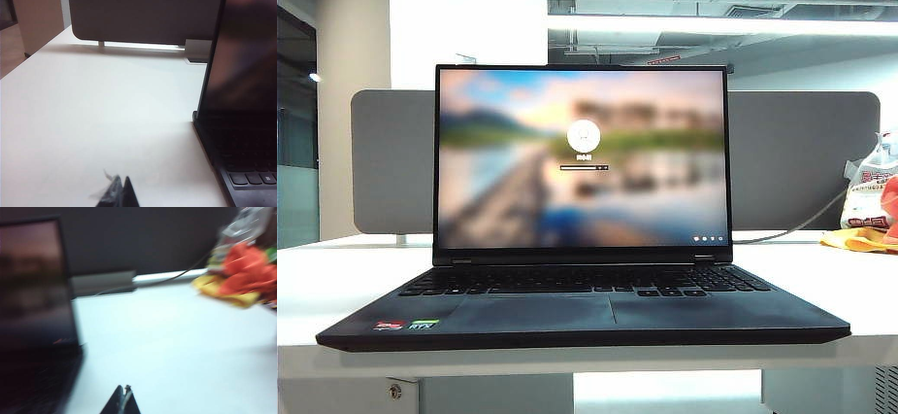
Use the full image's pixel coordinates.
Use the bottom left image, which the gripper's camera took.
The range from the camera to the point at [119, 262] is 77.3 centimeters.
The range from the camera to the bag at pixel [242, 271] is 58.5 centimeters.
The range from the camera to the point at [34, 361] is 38.7 centimeters.
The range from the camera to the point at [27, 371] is 36.4 centimeters.
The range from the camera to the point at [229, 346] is 38.8 centimeters.
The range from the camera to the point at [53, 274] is 34.5 centimeters.
